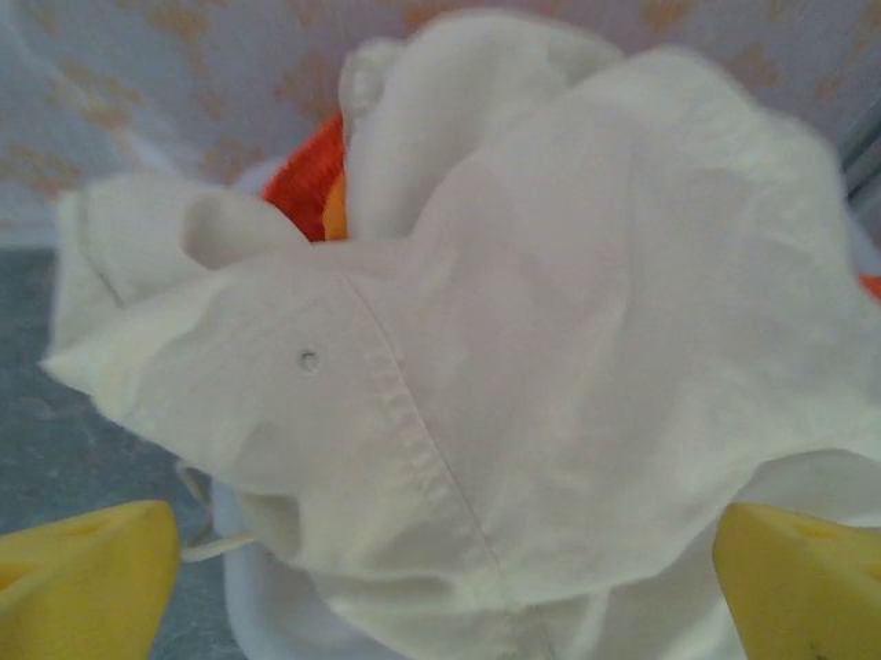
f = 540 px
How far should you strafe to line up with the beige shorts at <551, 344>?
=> Right: 3.0 cm
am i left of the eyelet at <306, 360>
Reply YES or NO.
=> NO
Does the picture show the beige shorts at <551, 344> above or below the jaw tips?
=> Above
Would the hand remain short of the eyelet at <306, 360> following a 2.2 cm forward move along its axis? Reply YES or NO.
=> YES
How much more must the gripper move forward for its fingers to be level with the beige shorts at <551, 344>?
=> 6.9 cm
